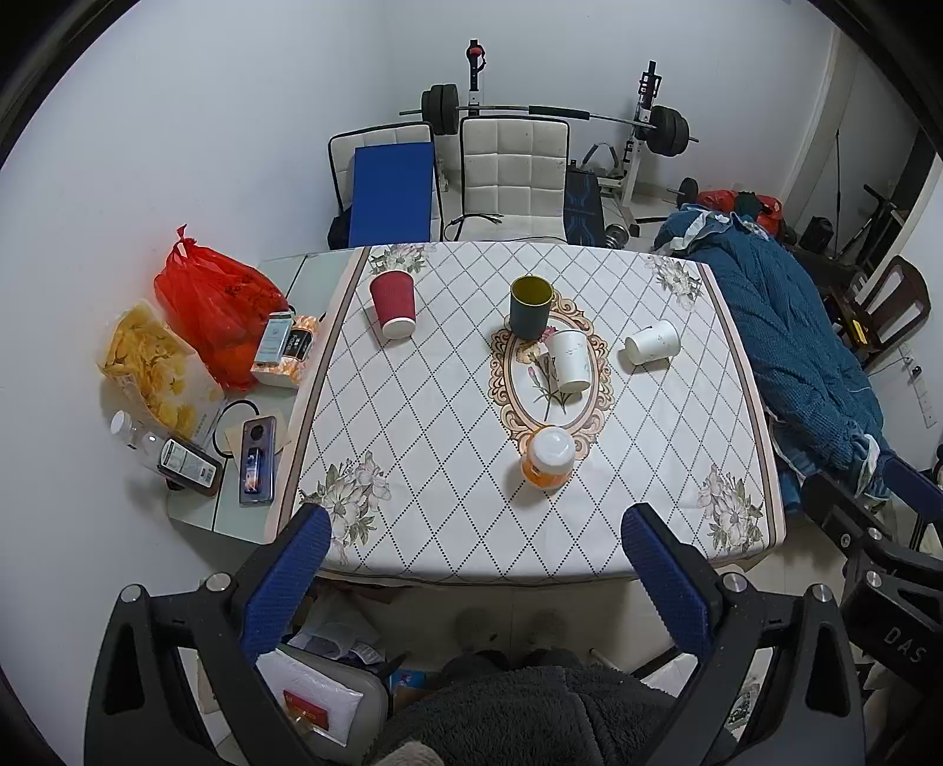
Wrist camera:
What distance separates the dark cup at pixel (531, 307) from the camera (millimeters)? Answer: Looks like 567 mm.
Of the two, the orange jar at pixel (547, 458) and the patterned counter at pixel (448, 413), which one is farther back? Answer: Farther: the patterned counter
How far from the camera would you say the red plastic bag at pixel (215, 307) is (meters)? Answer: 0.541 m, roughly.
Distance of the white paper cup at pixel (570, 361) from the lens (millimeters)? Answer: That's 569 mm.
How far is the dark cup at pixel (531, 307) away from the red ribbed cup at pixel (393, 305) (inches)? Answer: Approximately 9.7 in.
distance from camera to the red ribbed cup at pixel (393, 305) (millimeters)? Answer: About 632 mm.
